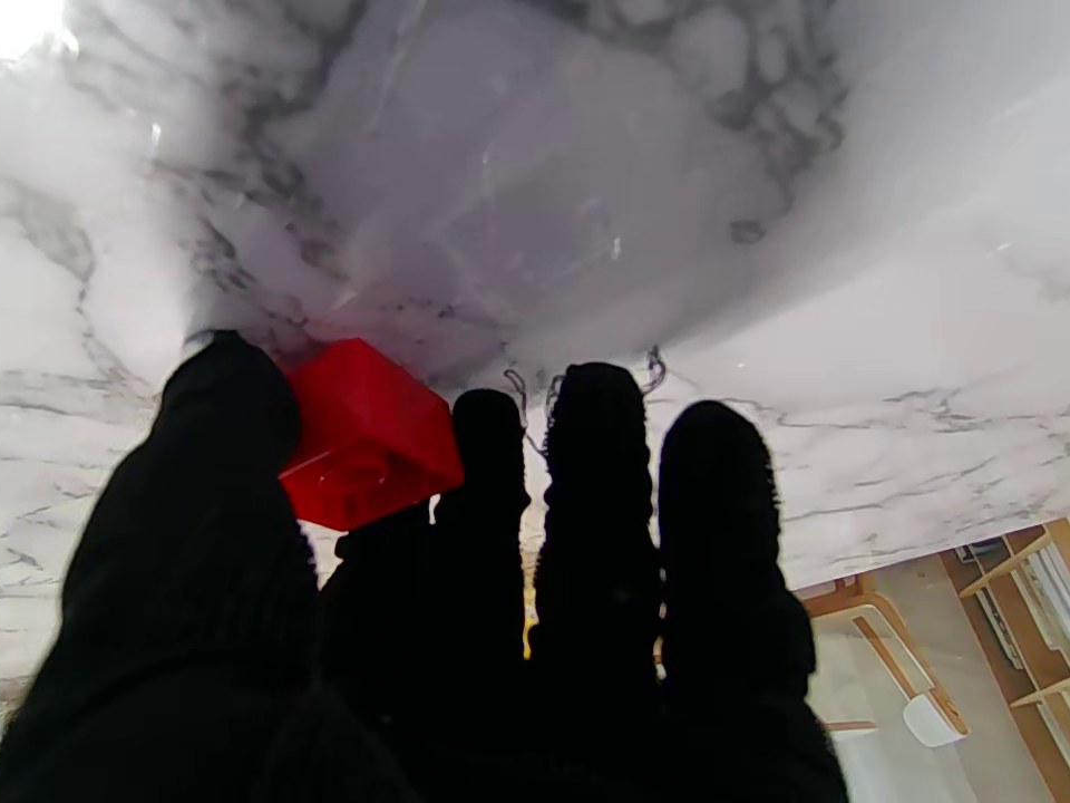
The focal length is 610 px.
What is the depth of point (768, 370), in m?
0.15
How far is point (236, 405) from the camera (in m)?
0.08
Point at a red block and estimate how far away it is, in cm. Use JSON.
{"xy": [368, 436], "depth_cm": 9.9}
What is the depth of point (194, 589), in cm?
6.4
